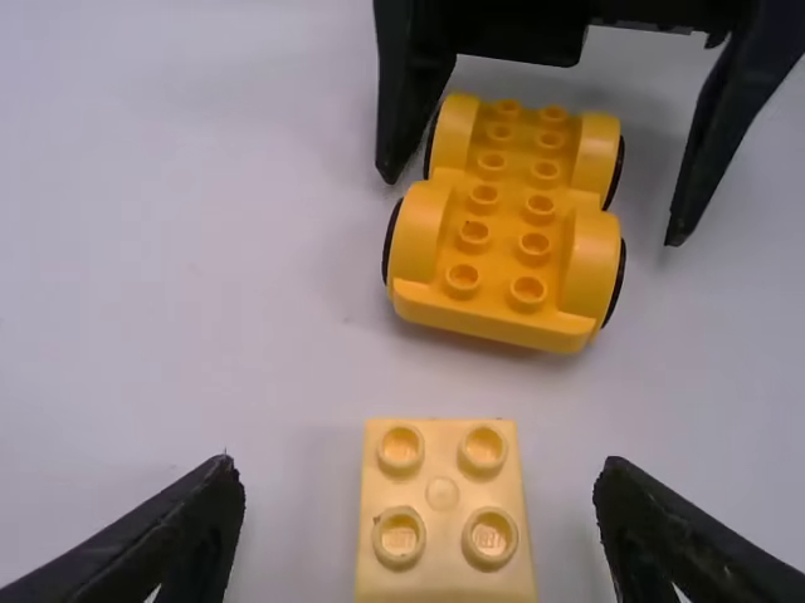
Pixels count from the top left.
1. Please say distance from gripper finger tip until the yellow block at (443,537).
The gap is 1.1 cm.
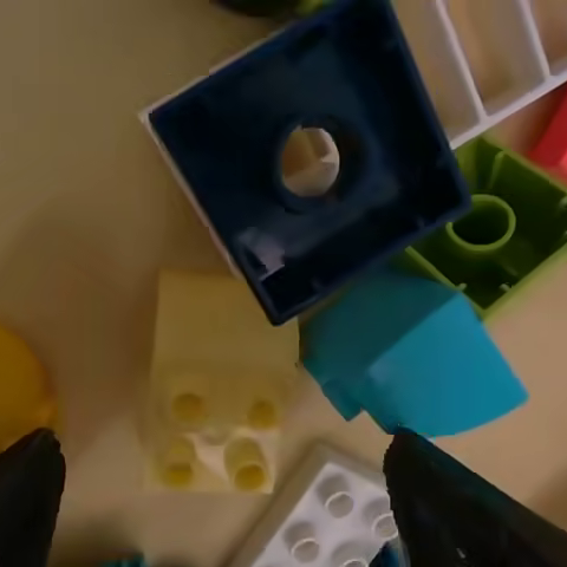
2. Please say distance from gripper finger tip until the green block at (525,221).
The gap is 8.3 cm.
